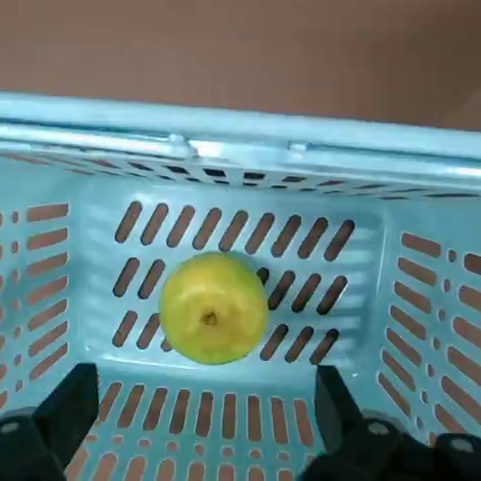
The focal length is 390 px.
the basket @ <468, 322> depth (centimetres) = 22.0
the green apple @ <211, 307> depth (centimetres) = 26.7
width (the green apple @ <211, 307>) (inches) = 3.0
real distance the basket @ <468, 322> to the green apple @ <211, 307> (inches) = 6.1
